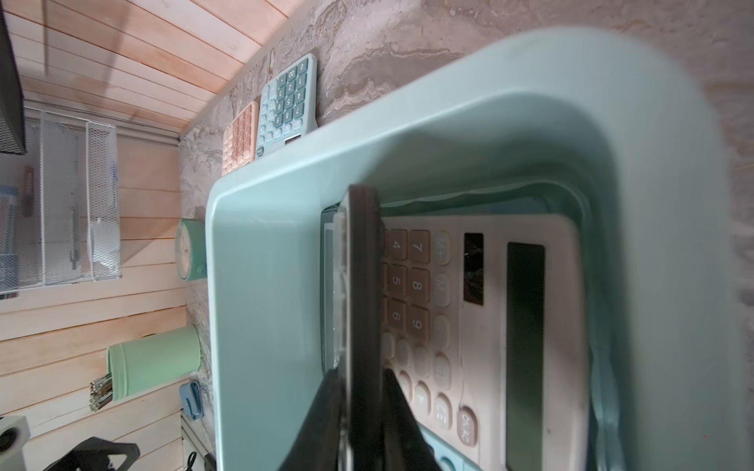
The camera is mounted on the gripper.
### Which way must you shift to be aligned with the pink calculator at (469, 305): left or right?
Right.

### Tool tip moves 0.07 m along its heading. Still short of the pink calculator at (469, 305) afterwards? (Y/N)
N.

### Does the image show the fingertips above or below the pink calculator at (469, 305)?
Below.

